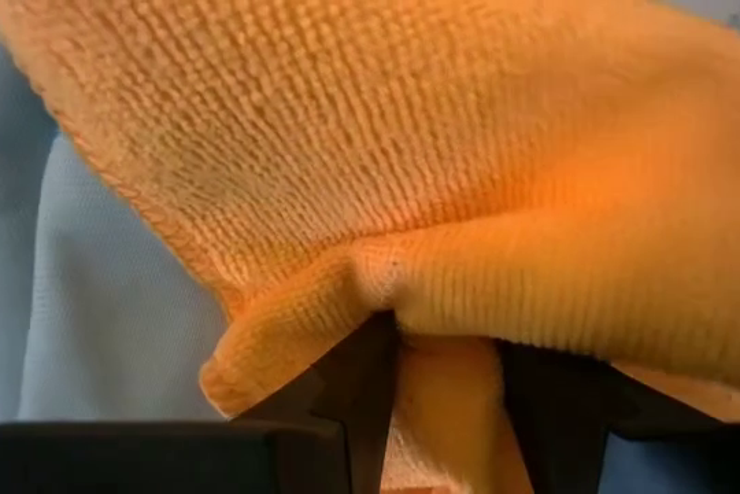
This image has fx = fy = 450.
- hand-frame displacement to the orange towel at 374,275: 1.7 cm to the left, 2.0 cm up, 1.4 cm back
